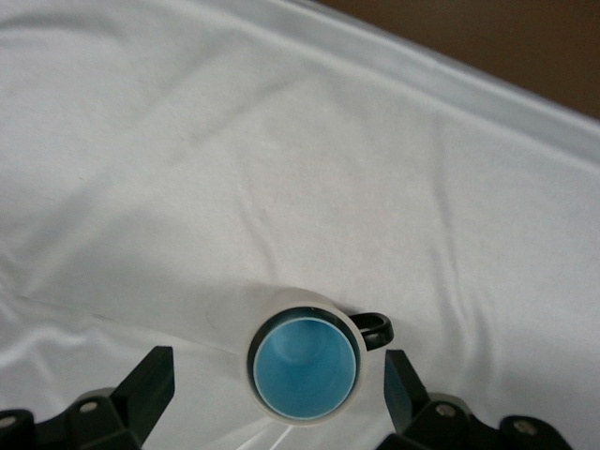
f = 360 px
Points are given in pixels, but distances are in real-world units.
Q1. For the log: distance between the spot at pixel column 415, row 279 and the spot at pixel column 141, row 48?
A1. Approximately 34.1 centimetres

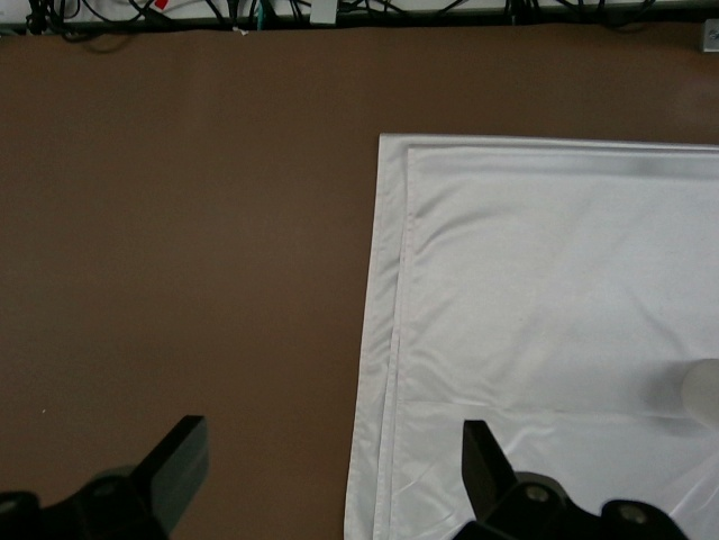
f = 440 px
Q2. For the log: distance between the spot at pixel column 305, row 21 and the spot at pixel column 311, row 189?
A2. Approximately 25.5 centimetres

